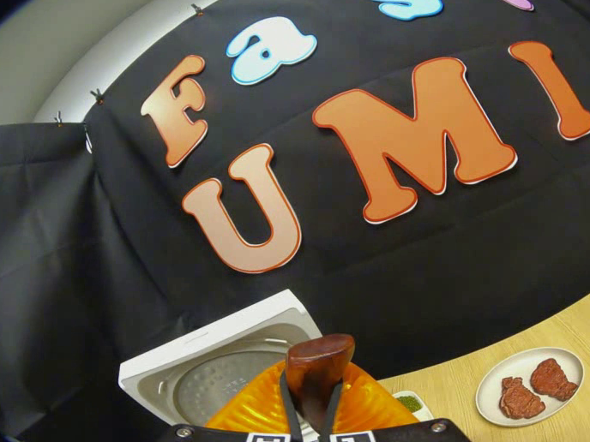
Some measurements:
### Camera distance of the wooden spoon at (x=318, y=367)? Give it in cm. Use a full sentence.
The estimated depth of the wooden spoon at (x=318, y=367) from the camera is 10.2 cm.

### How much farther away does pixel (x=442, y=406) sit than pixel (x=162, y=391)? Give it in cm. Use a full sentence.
The camera's distance to pixel (x=442, y=406) is greater than its distance to pixel (x=162, y=391) by 13.8 cm.

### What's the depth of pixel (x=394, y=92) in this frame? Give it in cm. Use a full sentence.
Pixel (x=394, y=92) sits 50.6 cm from the camera.

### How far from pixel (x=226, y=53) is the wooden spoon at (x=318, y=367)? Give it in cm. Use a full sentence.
The wooden spoon at (x=318, y=367) and pixel (x=226, y=53) sit about 82.7 cm from each other.

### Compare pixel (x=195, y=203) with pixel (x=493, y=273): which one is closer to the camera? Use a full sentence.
Measured from the camera, the closer of pixel (x=195, y=203) and pixel (x=493, y=273) is pixel (x=493, y=273).

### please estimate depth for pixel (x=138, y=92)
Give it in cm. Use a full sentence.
Pixel (x=138, y=92) is at a depth of 76.1 cm.

